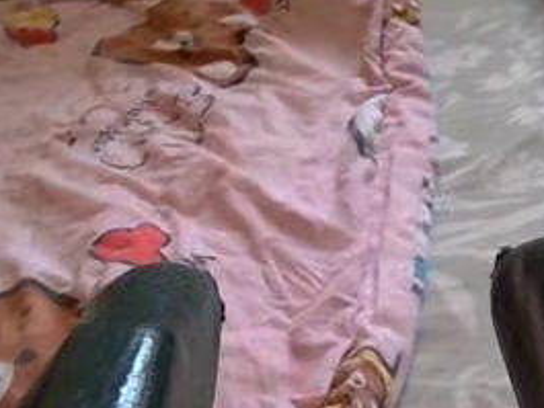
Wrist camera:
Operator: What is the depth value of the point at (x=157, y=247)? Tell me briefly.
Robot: It's about 24.6 inches away.
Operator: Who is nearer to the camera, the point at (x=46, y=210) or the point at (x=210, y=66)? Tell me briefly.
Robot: The point at (x=46, y=210) is closest.
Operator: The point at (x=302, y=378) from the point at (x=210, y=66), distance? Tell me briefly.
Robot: That's roughly 18.5 inches.
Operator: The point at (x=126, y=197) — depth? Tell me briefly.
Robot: The camera is 27.4 inches from the point at (x=126, y=197).
